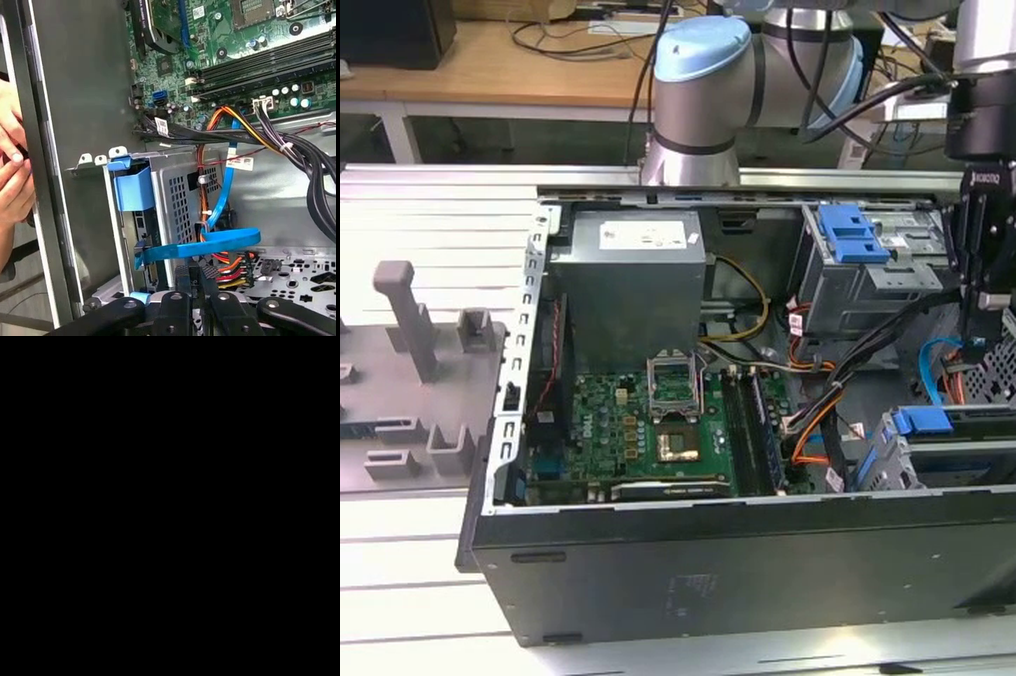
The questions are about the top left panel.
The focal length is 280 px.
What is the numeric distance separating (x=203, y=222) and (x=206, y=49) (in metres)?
0.19

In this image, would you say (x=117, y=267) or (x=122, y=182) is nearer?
(x=122, y=182)

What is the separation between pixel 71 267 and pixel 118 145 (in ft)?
0.47

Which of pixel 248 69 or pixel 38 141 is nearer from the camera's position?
pixel 38 141

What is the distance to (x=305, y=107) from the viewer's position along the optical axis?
10.36 inches

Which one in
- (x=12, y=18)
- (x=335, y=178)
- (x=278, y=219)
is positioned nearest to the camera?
(x=335, y=178)

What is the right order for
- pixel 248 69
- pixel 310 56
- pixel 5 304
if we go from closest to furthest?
pixel 310 56 < pixel 248 69 < pixel 5 304

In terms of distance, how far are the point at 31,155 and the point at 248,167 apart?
0.625 feet

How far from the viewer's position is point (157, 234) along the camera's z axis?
8.40 inches

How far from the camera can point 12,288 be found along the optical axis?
1.25m

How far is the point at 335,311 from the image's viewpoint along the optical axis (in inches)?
7.58

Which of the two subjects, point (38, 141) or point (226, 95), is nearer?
point (38, 141)

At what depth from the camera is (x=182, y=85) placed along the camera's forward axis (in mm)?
330

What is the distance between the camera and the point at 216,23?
30.1cm

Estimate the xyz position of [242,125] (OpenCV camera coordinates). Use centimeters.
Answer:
(7.1, -4.0, 26.4)

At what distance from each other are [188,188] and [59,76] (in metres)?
0.15

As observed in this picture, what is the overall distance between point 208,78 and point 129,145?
12.1cm

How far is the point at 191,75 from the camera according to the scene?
30.5cm

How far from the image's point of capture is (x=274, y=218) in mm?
308

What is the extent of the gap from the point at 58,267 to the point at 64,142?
105 mm

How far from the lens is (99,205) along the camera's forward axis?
0.29 meters

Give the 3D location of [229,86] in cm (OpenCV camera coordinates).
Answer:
(6.6, -8.7, 29.6)

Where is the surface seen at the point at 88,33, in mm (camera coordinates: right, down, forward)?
(-84, -142, 295)
